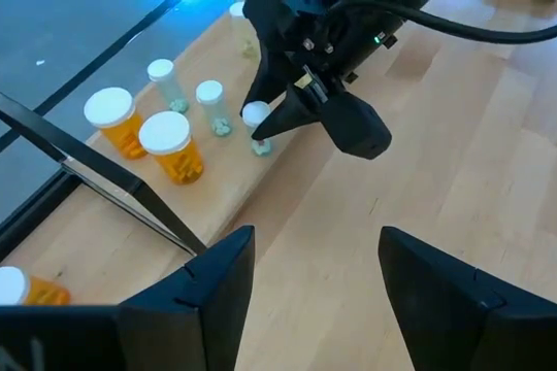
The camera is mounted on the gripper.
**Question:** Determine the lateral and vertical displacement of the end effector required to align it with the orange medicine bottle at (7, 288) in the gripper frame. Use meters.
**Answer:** Move 0.247 meters left and 0.119 meters down.

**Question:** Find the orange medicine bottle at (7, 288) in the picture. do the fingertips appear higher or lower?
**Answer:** In the picture, the fingertips appear higher than the orange medicine bottle at (7, 288).

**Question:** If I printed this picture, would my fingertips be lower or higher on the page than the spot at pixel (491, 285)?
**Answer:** In the picture, the fingertips appear higher than the spot at pixel (491, 285).

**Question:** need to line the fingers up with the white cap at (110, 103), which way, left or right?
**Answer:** Left, as far as I can tell.

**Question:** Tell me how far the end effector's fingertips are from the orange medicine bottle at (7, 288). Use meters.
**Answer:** 0.307 meters in a straight line.

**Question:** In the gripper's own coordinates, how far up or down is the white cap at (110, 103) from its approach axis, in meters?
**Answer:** Offset is 0.024 meters up.

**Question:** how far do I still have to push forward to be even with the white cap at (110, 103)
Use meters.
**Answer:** About 0.228 meters along the axis.

